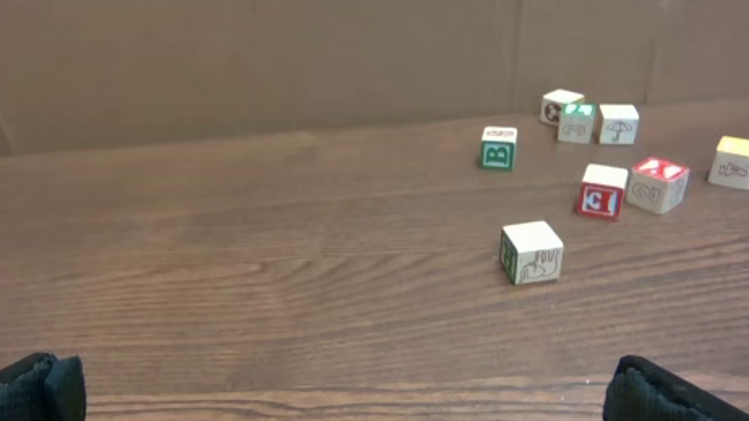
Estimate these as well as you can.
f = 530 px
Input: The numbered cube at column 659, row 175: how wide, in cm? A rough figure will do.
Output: Roughly 4 centimetres.
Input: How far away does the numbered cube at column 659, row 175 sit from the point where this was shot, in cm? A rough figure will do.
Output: Roughly 40 centimetres.
